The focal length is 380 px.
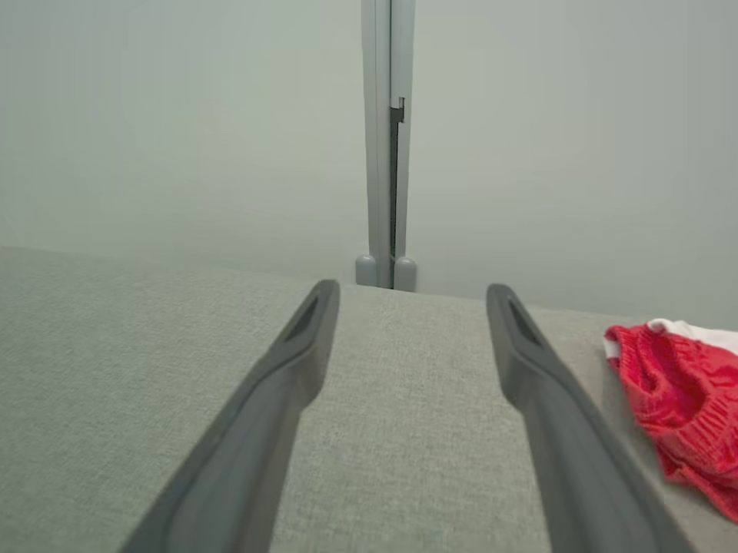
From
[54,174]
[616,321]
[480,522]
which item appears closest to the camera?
[480,522]

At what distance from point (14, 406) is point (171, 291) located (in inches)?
5.61

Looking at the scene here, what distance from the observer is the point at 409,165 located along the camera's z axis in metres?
0.56

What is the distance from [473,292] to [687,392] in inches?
17.44

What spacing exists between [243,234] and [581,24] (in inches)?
23.70

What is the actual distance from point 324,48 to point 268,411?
542 millimetres

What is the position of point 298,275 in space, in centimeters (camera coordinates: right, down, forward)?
(-13.1, -0.3, 71.8)

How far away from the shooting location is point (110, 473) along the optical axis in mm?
207

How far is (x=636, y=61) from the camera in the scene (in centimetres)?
40.4

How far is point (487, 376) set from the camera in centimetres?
25.5

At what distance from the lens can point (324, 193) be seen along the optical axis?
61.2 cm

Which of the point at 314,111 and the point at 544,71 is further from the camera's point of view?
the point at 314,111

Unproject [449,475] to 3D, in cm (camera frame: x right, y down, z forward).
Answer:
(4.2, 10.6, 19.6)

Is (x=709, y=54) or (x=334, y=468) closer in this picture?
(x=334, y=468)

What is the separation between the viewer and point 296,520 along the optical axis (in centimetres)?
18.1

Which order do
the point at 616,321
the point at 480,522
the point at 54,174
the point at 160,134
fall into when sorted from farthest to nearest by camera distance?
the point at 54,174
the point at 160,134
the point at 616,321
the point at 480,522

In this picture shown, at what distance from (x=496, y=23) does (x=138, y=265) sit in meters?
0.50

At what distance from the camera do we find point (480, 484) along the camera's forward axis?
19.0 cm

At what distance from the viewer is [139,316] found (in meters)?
0.33

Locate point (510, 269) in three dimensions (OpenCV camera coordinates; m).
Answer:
(0.231, -0.013, 0.596)

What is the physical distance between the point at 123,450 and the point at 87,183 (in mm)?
705

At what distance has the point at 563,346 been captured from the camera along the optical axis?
28.3 centimetres

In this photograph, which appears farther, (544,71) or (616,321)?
(544,71)
